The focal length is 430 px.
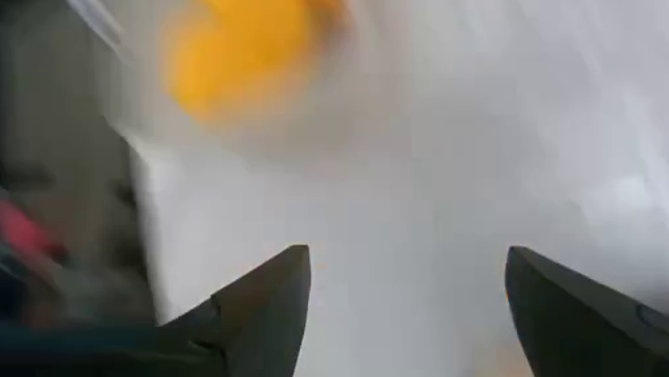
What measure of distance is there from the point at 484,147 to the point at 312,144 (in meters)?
0.090

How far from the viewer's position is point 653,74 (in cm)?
16.4

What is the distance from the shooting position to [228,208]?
25.5cm

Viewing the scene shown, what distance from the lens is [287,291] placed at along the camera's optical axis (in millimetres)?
85

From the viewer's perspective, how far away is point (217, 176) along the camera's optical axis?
26.0cm

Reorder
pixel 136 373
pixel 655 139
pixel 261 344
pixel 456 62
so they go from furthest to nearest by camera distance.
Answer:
pixel 456 62 → pixel 655 139 → pixel 261 344 → pixel 136 373

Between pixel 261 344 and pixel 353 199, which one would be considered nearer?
pixel 261 344

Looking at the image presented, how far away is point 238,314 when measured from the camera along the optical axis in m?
0.069

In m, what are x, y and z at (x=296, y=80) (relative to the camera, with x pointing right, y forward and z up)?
(-0.020, 0.240, 0.060)

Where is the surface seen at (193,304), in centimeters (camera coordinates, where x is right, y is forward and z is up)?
(-8.3, 26.1, -6.9)

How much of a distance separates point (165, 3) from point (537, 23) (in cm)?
23.1

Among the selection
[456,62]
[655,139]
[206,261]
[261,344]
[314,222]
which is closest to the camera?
[261,344]

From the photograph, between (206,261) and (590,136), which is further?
(206,261)

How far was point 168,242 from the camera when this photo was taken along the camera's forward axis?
273mm

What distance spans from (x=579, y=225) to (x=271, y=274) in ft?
0.477

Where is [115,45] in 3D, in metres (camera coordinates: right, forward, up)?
(-0.150, 0.306, 0.098)

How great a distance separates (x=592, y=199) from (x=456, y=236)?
60 mm

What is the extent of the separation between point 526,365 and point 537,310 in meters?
0.113

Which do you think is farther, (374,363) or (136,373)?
(374,363)

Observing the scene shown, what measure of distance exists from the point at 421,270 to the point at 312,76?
0.389ft

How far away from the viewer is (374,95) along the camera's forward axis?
0.719 feet

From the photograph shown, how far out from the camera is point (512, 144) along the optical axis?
188 millimetres

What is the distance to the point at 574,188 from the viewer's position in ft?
0.574
